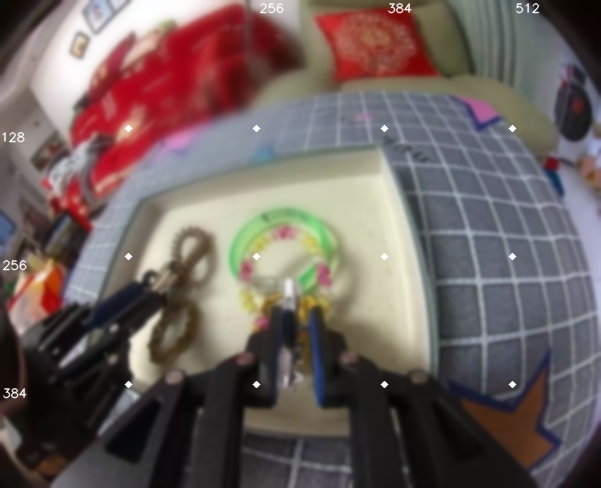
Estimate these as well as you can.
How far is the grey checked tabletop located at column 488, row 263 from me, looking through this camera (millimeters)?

132 mm.

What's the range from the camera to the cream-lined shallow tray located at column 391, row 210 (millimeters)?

171 mm.

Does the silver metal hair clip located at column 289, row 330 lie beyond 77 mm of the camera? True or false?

True.

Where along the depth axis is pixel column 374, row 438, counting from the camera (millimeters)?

41 mm.

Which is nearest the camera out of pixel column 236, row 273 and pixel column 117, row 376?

Pixel column 117, row 376.

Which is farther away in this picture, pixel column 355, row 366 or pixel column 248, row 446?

Pixel column 248, row 446.

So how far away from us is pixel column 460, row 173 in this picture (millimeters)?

180 mm.

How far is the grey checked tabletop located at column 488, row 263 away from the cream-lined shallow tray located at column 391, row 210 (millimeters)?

93 mm.

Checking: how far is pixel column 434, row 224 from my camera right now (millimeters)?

161 mm.

